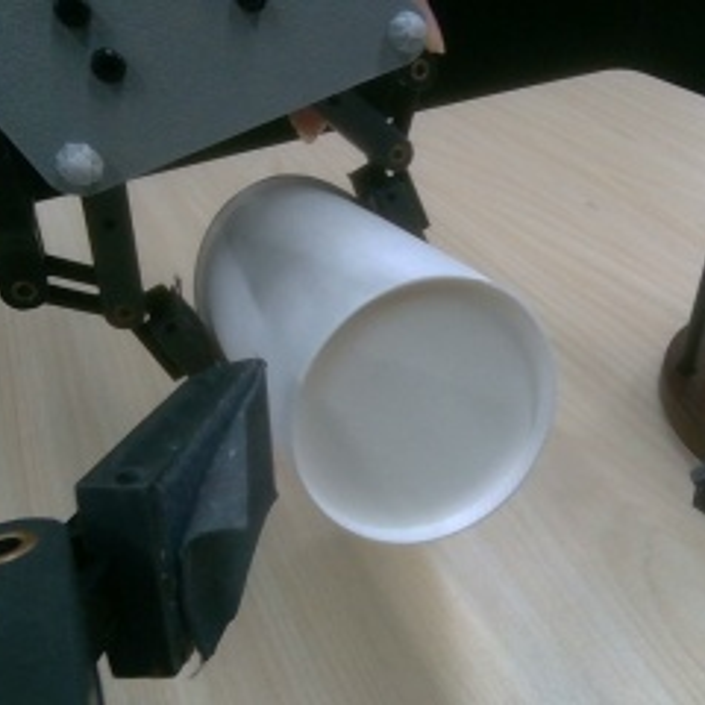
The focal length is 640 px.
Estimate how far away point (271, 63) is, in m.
0.092
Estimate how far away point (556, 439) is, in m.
0.239
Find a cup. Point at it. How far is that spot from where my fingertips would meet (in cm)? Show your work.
Where the fingertips would meet: at (487, 389), depth ≈ 11.2 cm
Cup: at (400, 345), depth ≈ 11.4 cm
Forward = object depth − fingertip depth = 11.4 − 11.2 = 0.2 cm
Right of the fingertips ≈ -1.5 cm
Down from the fingertips ≈ -0.8 cm
Total distance = √(forward² + right² + down²) = √(0.2² + (-1.5)² + (-0.8)²) = 1.7 cm
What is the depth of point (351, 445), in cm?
11.6
